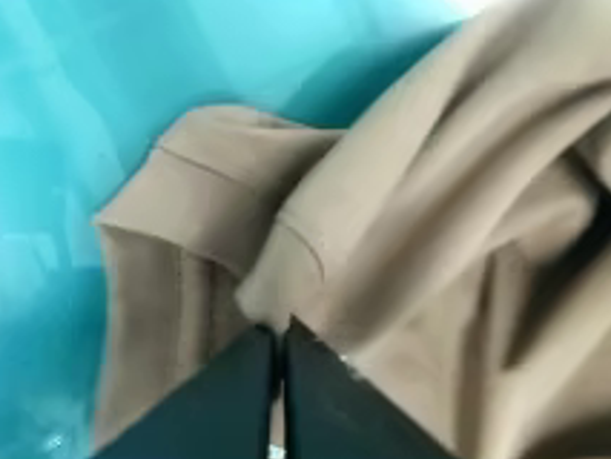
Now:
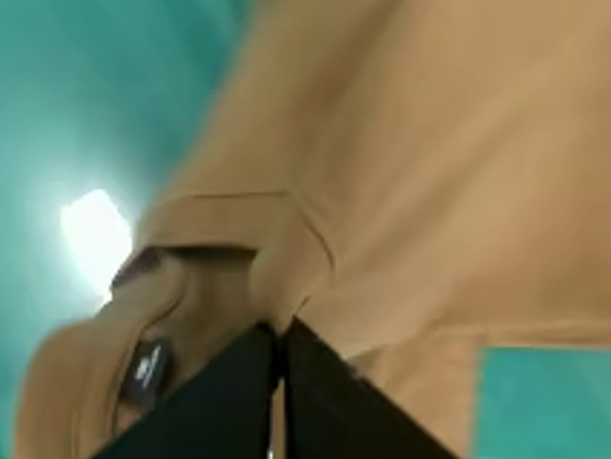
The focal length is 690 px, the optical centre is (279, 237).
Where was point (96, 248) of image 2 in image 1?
out of view
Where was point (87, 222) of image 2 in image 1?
out of view
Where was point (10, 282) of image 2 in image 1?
out of view
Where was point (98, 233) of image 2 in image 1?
out of view
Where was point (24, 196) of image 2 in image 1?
out of view
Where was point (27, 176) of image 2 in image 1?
out of view
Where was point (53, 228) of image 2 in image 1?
out of view
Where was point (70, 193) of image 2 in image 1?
out of view
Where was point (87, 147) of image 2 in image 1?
out of view
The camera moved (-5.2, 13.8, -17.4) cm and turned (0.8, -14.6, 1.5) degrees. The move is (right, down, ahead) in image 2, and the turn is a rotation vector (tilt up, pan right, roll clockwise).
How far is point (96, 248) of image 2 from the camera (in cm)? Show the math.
In image 1: out of view, so can't triangulate
Depth by eye ≈ 39.1 cm
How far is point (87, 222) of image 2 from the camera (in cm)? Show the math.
In image 1: out of view, so can't triangulate
Depth by eye ≈ 39.2 cm
